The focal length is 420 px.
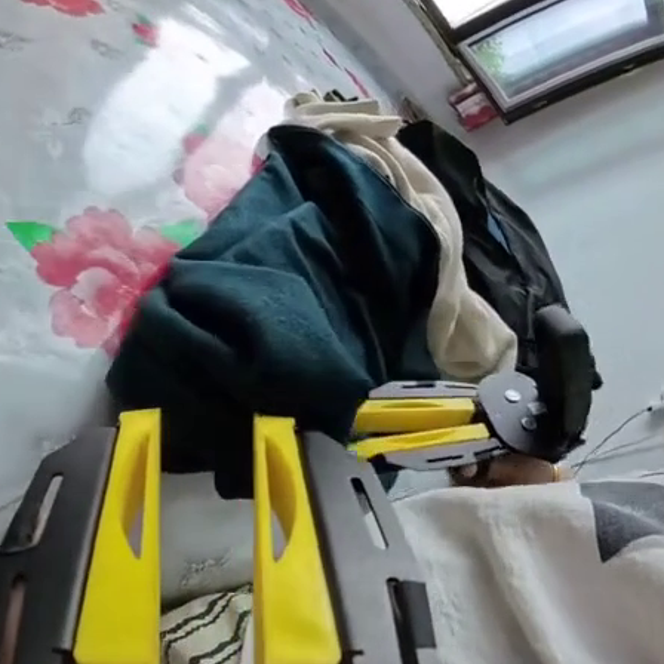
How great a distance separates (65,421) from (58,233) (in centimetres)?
14.9

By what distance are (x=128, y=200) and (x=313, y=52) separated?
1246mm

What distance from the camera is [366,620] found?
0.06 metres

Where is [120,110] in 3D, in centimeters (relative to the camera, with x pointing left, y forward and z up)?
(20.6, 38.2, 24.8)

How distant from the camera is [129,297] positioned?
29.9 centimetres

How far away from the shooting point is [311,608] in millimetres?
64

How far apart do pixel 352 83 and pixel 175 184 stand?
1361mm

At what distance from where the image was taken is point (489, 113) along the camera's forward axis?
7.882 feet

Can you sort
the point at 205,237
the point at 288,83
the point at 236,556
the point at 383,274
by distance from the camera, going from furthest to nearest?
the point at 288,83 > the point at 383,274 > the point at 205,237 > the point at 236,556

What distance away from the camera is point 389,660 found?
0.186 feet

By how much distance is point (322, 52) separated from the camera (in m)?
1.37

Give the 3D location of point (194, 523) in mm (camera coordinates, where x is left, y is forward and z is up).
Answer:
(95, 265, -137)

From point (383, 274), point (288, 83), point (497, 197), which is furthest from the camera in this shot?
point (497, 197)

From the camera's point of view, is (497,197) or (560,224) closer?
(497,197)

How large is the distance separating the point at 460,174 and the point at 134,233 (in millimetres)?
907

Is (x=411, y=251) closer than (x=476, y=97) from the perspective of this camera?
Yes

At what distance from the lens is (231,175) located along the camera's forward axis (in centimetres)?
49.5

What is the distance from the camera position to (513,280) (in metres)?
1.03

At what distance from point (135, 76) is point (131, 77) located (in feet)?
0.03

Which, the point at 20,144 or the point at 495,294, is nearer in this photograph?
the point at 20,144

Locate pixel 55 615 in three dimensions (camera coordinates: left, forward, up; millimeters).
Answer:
(45, 48, -47)

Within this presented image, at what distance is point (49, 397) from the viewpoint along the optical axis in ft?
0.69

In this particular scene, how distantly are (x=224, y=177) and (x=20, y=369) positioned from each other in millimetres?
351
